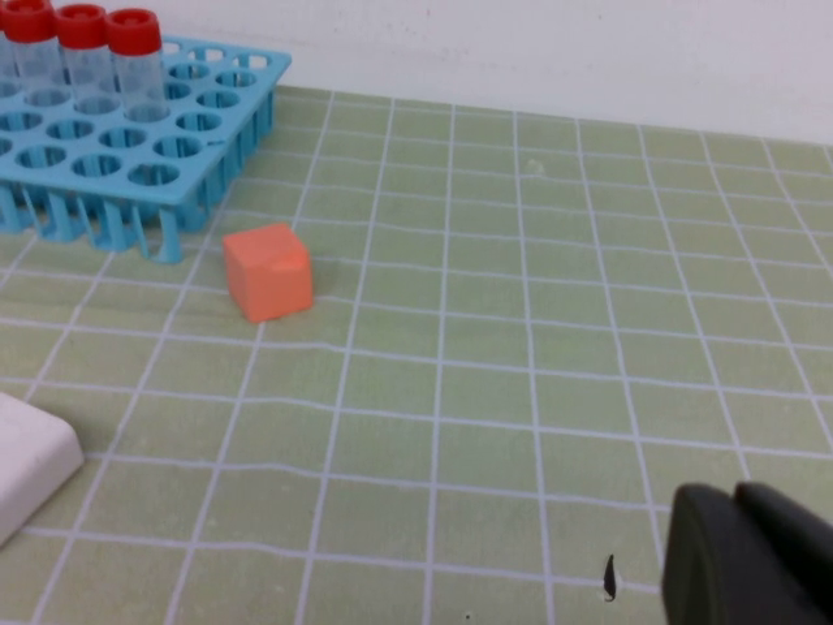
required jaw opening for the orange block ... 48 millimeters
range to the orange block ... 412 millimeters
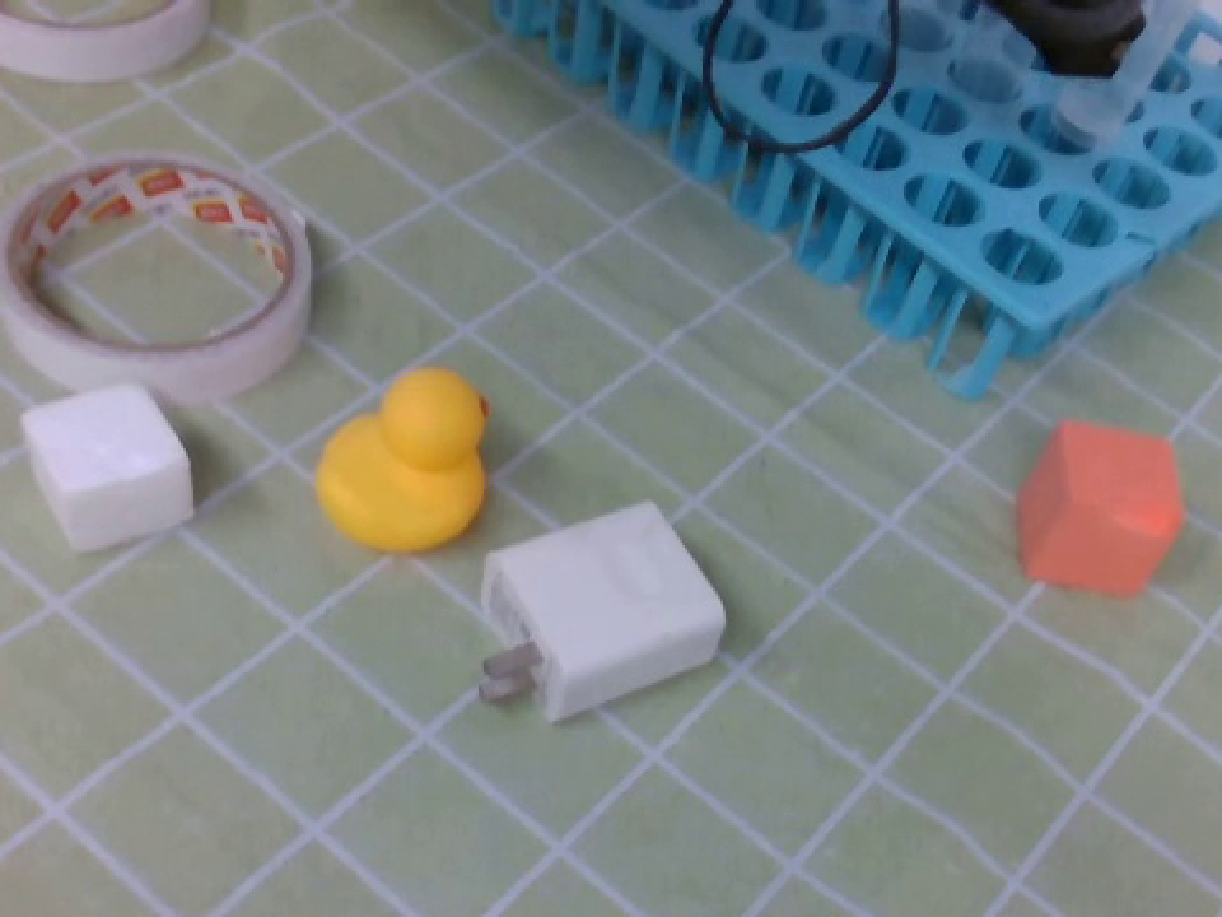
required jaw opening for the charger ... 58 millimeters
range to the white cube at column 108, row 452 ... 416 millimeters
